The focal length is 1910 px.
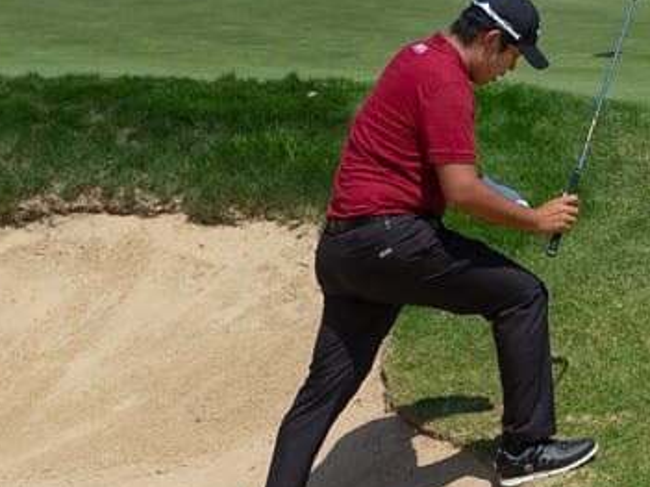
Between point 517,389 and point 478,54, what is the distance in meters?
1.44

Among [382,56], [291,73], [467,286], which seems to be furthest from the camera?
[382,56]

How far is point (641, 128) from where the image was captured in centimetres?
1240

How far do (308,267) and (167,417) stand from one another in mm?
1521

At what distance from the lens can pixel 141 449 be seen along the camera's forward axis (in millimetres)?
10499

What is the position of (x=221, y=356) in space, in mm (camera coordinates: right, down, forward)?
(-613, 668, 11269)

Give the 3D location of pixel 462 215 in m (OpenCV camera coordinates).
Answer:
(0.86, -0.18, 12.02)

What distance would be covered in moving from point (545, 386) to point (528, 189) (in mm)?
4004

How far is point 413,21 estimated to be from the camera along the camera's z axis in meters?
20.7

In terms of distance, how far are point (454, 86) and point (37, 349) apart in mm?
4988

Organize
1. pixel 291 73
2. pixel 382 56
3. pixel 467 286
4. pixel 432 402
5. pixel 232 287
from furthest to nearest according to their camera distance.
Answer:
pixel 382 56 → pixel 291 73 → pixel 232 287 → pixel 432 402 → pixel 467 286

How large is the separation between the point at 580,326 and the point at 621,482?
203 cm

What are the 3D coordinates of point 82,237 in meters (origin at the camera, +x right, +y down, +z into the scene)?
(-1.61, -0.04, 12.65)

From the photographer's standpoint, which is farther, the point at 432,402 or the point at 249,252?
the point at 249,252

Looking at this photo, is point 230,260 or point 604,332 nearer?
point 604,332

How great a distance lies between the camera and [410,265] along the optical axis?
310 inches

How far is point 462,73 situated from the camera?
306 inches

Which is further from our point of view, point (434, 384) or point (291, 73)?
point (291, 73)

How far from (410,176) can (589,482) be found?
153cm

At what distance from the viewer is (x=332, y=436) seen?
10000 millimetres

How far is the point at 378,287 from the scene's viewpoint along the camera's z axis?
8.03 meters

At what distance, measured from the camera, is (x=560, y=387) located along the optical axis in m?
9.27

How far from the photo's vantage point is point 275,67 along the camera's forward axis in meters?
16.6
